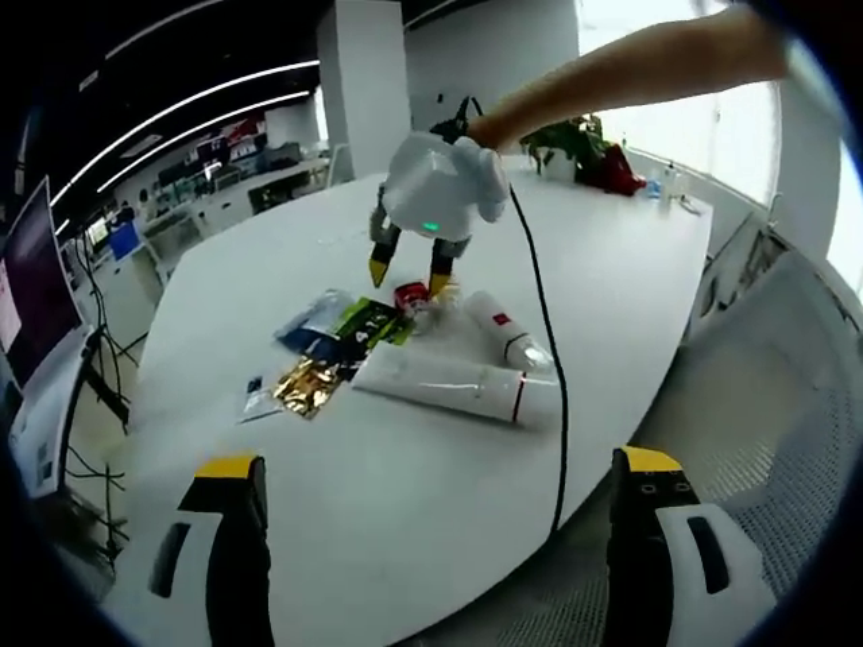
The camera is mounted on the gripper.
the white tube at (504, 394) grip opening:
42 mm
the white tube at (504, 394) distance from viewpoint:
217 mm
